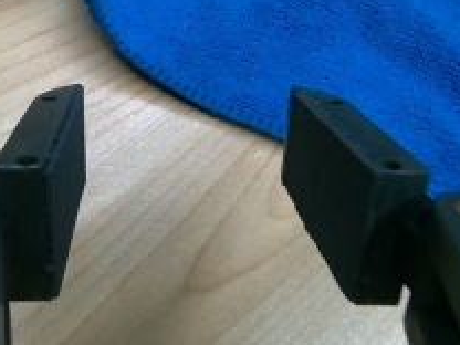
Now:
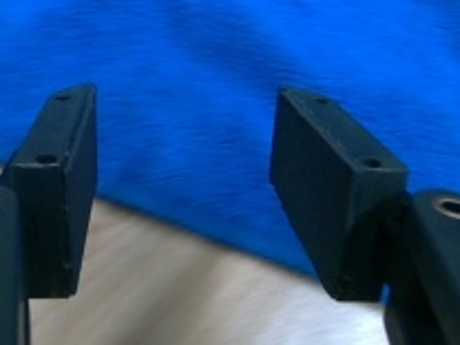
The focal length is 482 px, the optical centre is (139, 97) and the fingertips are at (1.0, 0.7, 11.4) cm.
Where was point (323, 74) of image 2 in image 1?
out of view
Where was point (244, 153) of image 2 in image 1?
[437, 141]
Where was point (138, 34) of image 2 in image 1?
[338, 31]
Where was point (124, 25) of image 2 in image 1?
[327, 21]
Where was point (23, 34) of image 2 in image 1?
[243, 18]
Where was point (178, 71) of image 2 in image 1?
[373, 66]
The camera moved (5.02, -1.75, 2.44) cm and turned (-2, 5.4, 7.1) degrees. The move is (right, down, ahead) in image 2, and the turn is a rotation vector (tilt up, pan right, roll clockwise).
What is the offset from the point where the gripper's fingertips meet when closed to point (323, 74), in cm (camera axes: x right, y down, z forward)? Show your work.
In image 1: out of view, so can't triangulate
Depth by eye: about 14.9 cm
Right of the camera = (x - centre x) * depth / focal length = (323 - 139) * 14.9 / 482 = 5.7 cm
Down from the camera = (y - centre y) * depth / focal length = (74 - 97) * 14.9 / 482 = -0.7 cm
Offset = (right, down, depth) - fingertips = (5.7, -0.7, 14.9) - (1.0, 0.7, 11.4) = (4.7, -1.4, 3.5) cm
Between the fingers? no
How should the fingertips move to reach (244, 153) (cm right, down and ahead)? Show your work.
In image 1: (437, 141)
Lens distortion: small
With the camera's turn undone = (437, 141) rotated by (2, -5.4, -7.1) degrees = (379, 90)
Disparity in x = 379 - 244 = 135 px
Pixels from centre = 379 - 139 = 240 px
Depth = (focal length * move right - pixels from centre * move ahead) / disparity = (482 * 5.02 - 240 * 2.44) / 135 = (2419.64 - 585.6) / 135 = 1834.04 / 135 = 13.6 cm
Right of the camera = (x - centre x) * depth / focal length = (244 - 139) * 13.6 / 482 = 3.0 cm
Down from the camera = (y - centre y) * depth / focal length = (153 - 97) * 13.6 / 482 = 1.6 cm
Offset = (right, down, depth) - fingertips = (3.0, 1.6, 13.6) - (1.0, 0.7, 11.4) = (2.0, 0.9, 2.2) cm
Between the fingers? no
